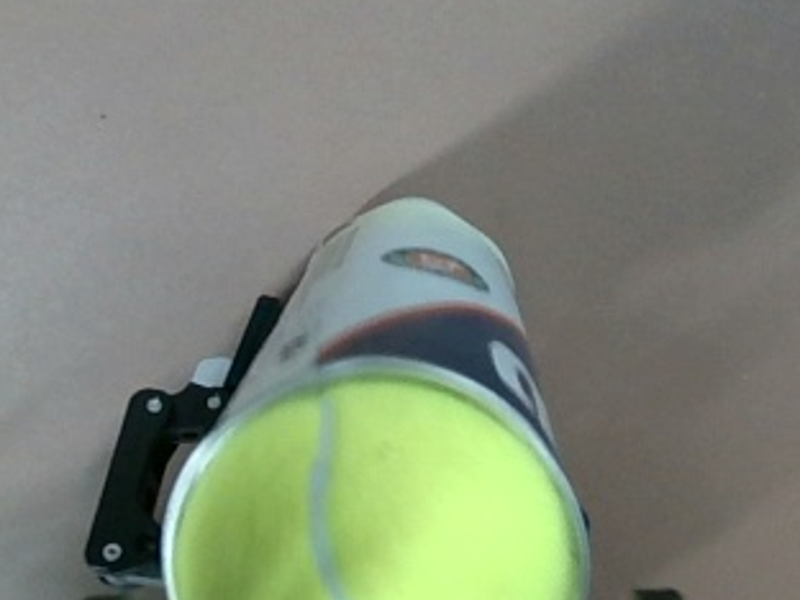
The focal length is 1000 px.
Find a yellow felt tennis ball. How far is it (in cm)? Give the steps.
Position in the image: (378, 544)
Endpoints: (167, 579), (585, 579)
Span in the image = 585 - 167 = 418 px
Actual span ≈ 7.6 cm
Distance from the camera = focal length · actual span / span in the image = 1000 · 7.6 / 418 = 18.2 cm
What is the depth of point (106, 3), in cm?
35.2
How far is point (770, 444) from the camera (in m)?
0.394
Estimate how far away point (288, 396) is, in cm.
17.6
